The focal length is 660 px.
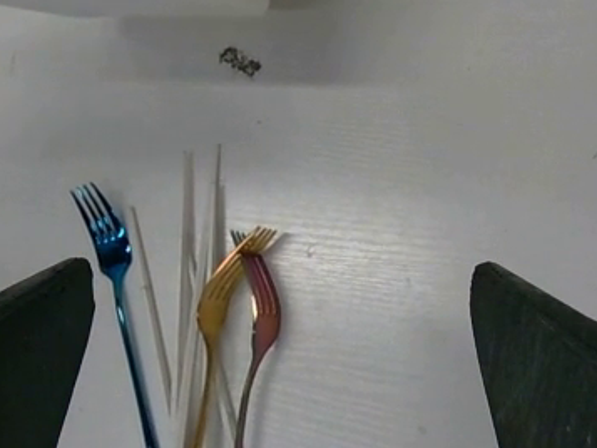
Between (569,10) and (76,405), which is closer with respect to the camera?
(569,10)

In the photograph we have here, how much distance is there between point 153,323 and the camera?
0.386 m

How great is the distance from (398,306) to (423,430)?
62mm

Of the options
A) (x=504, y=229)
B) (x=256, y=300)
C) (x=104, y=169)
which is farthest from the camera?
(x=104, y=169)

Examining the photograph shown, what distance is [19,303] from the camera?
11.3 cm

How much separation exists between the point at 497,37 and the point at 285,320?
0.619 feet

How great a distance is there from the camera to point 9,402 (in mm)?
110

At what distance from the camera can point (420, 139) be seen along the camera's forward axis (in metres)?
0.348

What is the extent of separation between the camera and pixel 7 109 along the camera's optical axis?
1.469ft

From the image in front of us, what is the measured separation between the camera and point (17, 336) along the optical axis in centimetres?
11.2

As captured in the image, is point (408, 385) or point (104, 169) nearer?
point (408, 385)

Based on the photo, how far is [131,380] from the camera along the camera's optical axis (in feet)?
1.280

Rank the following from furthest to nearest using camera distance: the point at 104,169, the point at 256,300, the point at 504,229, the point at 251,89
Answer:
the point at 104,169, the point at 251,89, the point at 256,300, the point at 504,229

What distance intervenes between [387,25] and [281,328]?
0.582 feet

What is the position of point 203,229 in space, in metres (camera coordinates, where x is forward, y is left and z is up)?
(0.383, 0.055, -0.003)

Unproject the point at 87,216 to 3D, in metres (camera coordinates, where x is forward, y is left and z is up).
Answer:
(0.407, 0.130, 0.005)

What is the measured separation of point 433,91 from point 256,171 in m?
0.109

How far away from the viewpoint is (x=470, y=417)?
324 mm

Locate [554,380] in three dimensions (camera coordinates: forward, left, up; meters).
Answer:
(0.101, -0.039, -0.024)

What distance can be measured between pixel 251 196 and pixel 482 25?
157 millimetres

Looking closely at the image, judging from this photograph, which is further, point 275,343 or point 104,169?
point 104,169

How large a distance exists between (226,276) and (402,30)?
0.167 metres

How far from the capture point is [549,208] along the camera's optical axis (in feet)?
1.056
